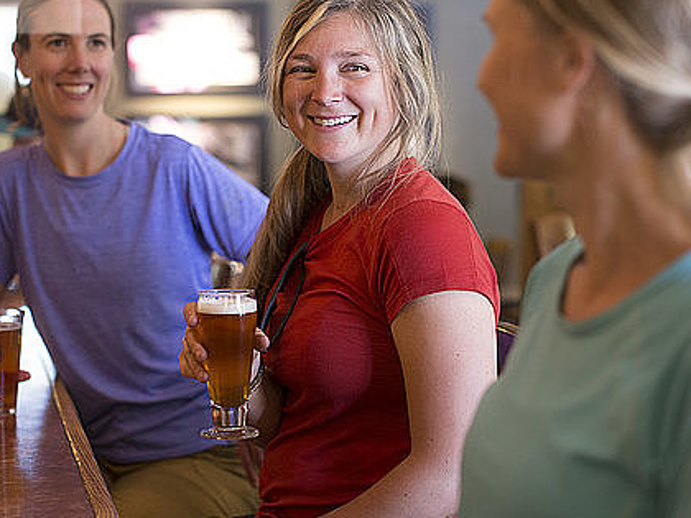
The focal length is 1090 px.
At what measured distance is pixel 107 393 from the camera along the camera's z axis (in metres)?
2.16

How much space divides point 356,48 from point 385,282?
0.39 metres

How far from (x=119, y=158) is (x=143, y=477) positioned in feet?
2.09

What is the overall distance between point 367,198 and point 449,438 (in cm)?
40

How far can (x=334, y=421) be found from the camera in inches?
62.5

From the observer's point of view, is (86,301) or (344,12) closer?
(344,12)

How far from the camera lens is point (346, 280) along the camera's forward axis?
1563 mm

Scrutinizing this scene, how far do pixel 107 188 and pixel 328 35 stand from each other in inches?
28.8

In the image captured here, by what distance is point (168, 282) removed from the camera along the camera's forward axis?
2.19m

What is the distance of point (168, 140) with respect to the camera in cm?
225

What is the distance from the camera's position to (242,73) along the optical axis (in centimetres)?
787

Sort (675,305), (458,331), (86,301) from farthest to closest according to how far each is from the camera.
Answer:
(86,301), (458,331), (675,305)

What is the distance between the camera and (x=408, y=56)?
5.53 feet

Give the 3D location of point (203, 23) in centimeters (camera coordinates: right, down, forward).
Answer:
(-102, -168, 777)

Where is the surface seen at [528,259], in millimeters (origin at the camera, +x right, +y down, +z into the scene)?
(1291, 0, 7723)

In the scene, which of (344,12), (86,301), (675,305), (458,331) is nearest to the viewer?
(675,305)

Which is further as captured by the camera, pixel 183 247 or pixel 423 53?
pixel 183 247

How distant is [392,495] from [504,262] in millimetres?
5989

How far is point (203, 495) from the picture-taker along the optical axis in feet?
6.73

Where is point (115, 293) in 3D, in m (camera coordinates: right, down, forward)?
(-0.46, 0.07, 2.16)

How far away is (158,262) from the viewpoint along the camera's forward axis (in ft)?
7.17

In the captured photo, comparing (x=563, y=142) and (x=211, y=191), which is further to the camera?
(x=211, y=191)

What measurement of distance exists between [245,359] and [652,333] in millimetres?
772
